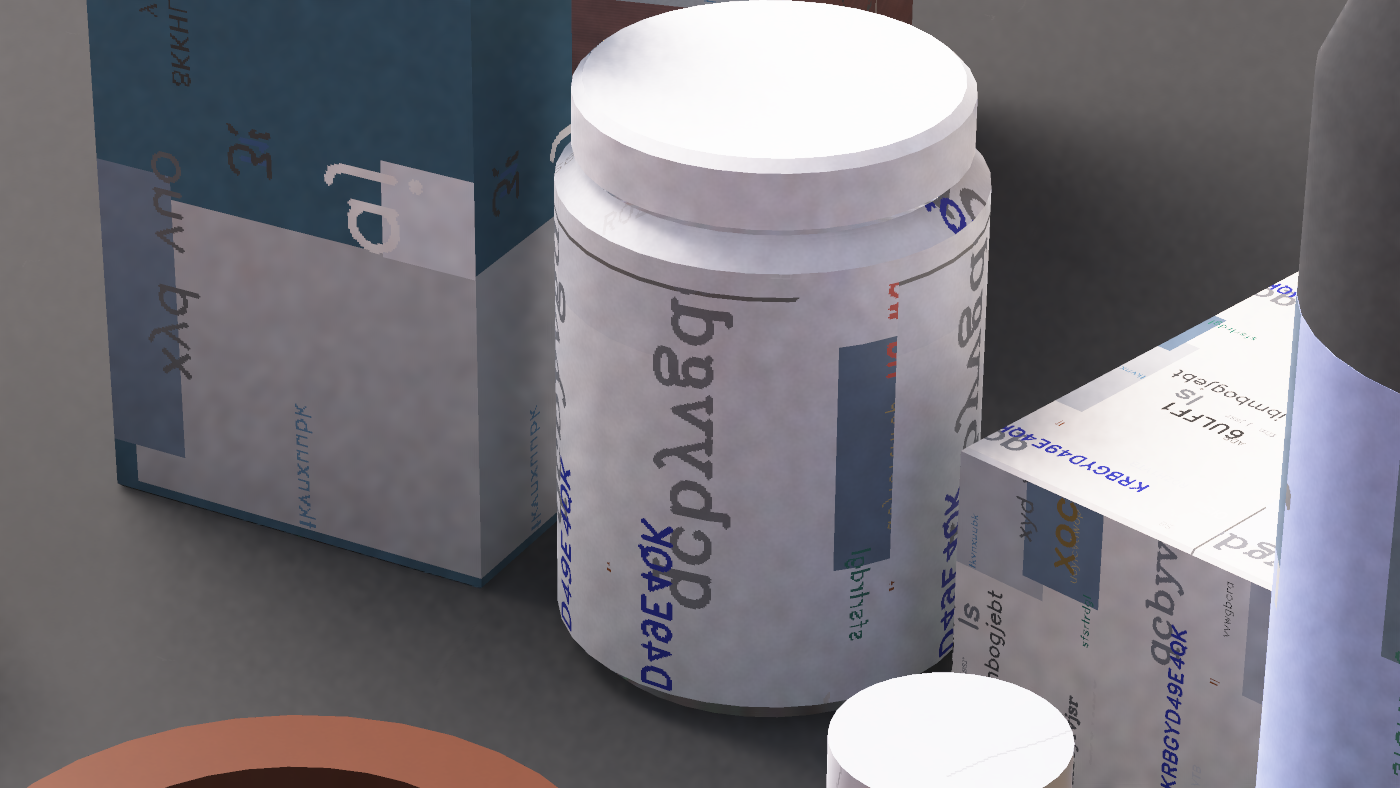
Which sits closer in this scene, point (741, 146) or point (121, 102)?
point (741, 146)

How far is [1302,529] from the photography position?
64.1 cm

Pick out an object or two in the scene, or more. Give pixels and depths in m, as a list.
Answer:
- jar (766, 351): 0.771 m

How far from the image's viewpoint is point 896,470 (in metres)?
0.79

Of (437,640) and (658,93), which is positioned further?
(437,640)

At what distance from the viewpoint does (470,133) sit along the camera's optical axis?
0.81 meters

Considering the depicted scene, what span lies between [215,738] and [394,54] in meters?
0.15

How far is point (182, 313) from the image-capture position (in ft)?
2.82

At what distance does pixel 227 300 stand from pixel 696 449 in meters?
0.12

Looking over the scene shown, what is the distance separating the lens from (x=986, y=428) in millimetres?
914

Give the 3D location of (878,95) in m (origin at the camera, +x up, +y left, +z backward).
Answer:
(0.054, -0.032, -0.782)

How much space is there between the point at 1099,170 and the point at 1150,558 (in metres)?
0.29

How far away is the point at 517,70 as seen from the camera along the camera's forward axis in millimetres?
817

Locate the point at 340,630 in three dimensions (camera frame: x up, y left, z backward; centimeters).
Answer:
(-4.6, 6.9, -84.1)

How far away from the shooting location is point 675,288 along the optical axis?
770mm

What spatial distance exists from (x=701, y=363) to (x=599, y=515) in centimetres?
4.5

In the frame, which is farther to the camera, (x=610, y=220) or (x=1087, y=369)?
(x=1087, y=369)

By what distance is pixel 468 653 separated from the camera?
2.735 feet
